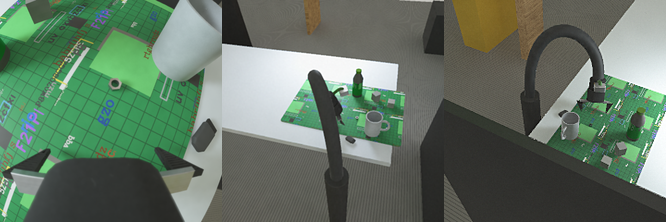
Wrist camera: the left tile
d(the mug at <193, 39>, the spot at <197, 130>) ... 4.3in.
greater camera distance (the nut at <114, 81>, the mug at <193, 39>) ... The nut.
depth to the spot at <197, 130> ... 6.2in.
